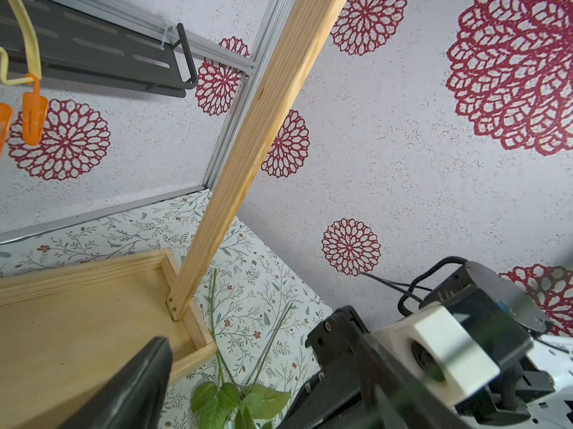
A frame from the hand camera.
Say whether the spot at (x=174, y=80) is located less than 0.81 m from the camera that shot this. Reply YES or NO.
YES

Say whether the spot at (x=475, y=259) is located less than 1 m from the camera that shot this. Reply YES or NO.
YES

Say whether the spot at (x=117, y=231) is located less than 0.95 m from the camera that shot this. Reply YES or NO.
YES

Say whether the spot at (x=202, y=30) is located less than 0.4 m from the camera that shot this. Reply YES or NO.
NO

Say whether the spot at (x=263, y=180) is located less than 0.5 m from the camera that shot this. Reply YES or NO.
NO

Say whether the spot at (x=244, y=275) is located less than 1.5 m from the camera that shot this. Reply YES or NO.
YES

